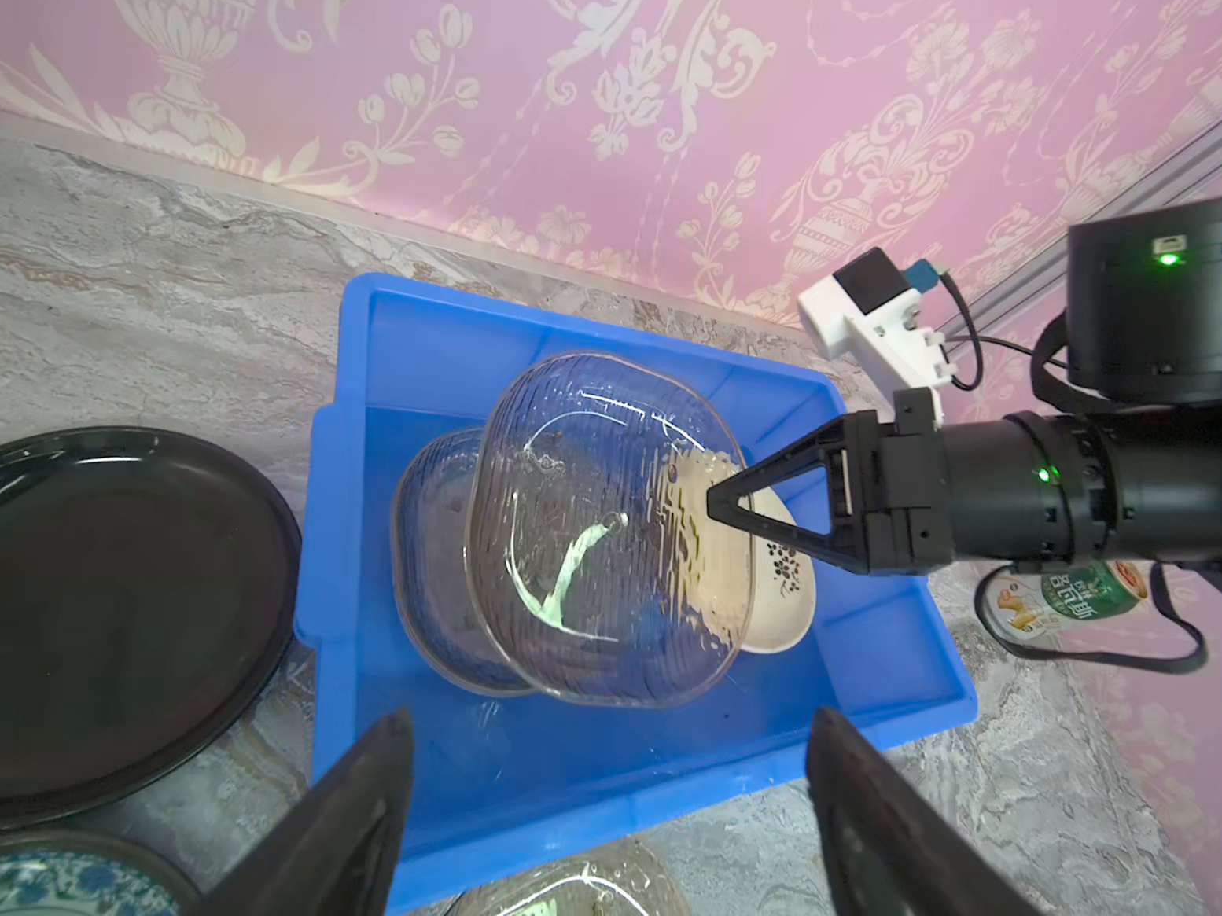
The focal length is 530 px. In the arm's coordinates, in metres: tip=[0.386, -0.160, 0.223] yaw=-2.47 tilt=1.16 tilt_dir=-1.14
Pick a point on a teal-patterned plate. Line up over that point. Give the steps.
Teal-patterned plate: at (42, 871)
Spot straight below the gripper: (387, 813)
Gap right in the picture ≈ -0.113 m
Gap up in the picture ≈ -0.016 m
Picture right, in the arm's axes = (cos(yaw), sin(yaw)) = (cos(-2.47), sin(-2.47)) = (-0.783, -0.622)
Picture up, in the arm's axes = (-sin(yaw), cos(yaw)) = (0.622, -0.783)
Move = gap right × picture right + gap up × picture up = -0.113 × (-0.783, -0.622) + (-0.016) × (0.622, -0.783) = (0.079, 0.083) m
Target = tip + move = (0.386, -0.160) + (0.079, 0.083) = (0.465, -0.077) m
Length of the move = √(0.079² + 0.083²) = 0.115 m
Lined up to begin with (within 0.02 m)? 0.115 ≥ 0.02, so no
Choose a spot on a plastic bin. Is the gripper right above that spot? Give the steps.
Plastic bin: at (540, 776)
Spot straight below the gripper: (387, 813)
Gap right in the picture ≈ 0.072 m
Gap up in the picture ≈ 0.017 m
Picture right, in the arm's axes = (cos(yaw), sin(yaw)) = (cos(-2.47), sin(-2.47)) = (-0.783, -0.622)
Picture up, in the arm's axes = (-sin(yaw), cos(yaw)) = (0.622, -0.783)
Move = gap right × picture right + gap up × picture up = 0.072 × (-0.783, -0.622) + 0.017 × (0.622, -0.783) = (-0.046, -0.058) m
Target = tip + move = (0.386, -0.160) + (-0.046, -0.058) = (0.340, -0.218) m
Length of the move = √((-0.046)² + (-0.058)²) = 0.074 m
Lined up (within 0.02 m)? 0.074 ≥ 0.02, so no
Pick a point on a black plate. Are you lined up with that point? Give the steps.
Black plate: at (79, 576)
Spot straight below the gripper: (387, 813)
Gap right in the picture ≈ -0.147 m
Gap up in the picture ≈ 0.079 m
Picture right, in the arm's axes = (cos(yaw), sin(yaw)) = (cos(-2.47), sin(-2.47)) = (-0.783, -0.622)
Picture up, in the arm's axes = (-sin(yaw), cos(yaw)) = (0.622, -0.783)
Move = gap right × picture right + gap up × picture up = -0.147 × (-0.783, -0.622) + 0.079 × (0.622, -0.783) = (0.164, 0.030) m
Target = tip + move = (0.386, -0.160) + (0.164, 0.030) = (0.550, -0.130) m
Length of the move = √(0.164² + 0.030²) = 0.167 m
Lined up (within 0.02 m)? 0.167 ≥ 0.02, so no
